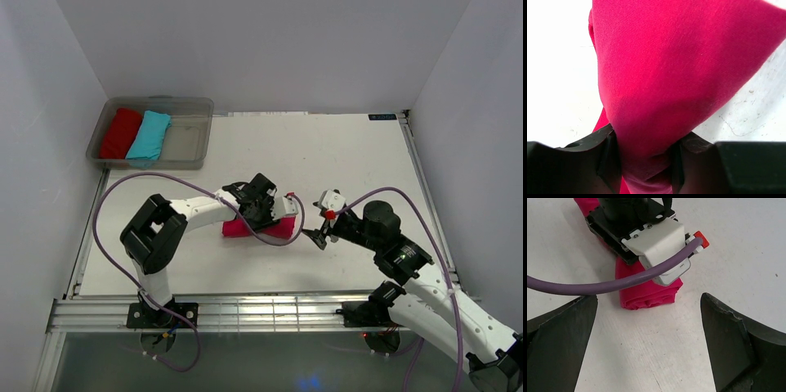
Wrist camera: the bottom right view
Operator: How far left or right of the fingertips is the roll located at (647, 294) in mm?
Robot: 9 millimeters to the left.
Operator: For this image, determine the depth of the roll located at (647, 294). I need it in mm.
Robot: Around 300 millimeters.
